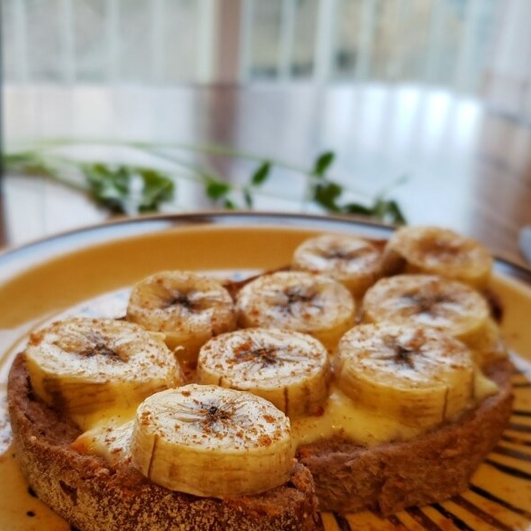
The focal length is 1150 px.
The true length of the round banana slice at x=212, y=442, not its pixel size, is 31 mm.
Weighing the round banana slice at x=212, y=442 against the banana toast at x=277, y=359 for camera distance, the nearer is the round banana slice.
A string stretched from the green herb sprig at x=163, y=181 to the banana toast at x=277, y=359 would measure 165 mm.
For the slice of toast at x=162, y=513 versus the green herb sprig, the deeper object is the green herb sprig.
